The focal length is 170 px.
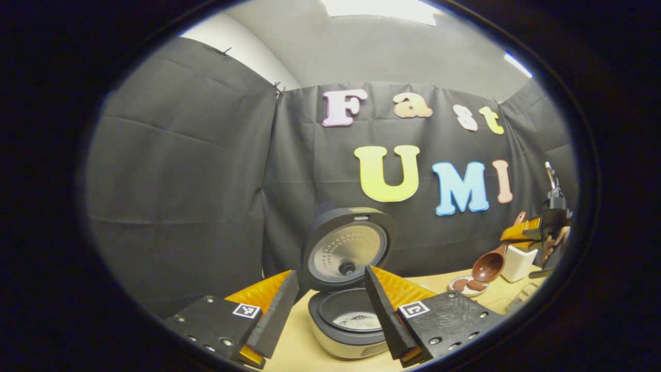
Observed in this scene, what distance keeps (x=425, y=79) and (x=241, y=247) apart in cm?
343.4

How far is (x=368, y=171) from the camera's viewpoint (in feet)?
2.750

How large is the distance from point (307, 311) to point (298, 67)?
11.554 ft

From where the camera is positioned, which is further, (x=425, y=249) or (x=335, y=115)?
(x=335, y=115)

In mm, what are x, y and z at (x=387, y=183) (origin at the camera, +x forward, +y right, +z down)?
(815, 293, -30)

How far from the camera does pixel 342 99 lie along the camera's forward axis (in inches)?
38.86

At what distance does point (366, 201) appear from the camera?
2.688 ft

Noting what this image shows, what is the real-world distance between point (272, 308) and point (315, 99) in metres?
1.265

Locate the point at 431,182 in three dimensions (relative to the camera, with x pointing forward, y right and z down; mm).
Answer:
(776, 547, -35)

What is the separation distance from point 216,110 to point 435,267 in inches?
60.53

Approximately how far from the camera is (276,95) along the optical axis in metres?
1.100

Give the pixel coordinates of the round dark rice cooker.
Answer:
(347,315)

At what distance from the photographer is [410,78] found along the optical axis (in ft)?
6.553

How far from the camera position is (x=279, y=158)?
954 millimetres

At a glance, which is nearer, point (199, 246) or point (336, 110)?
point (199, 246)

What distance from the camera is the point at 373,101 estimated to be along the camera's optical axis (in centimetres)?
94.7

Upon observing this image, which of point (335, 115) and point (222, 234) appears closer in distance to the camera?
point (222, 234)

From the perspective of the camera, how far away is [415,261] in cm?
72.4
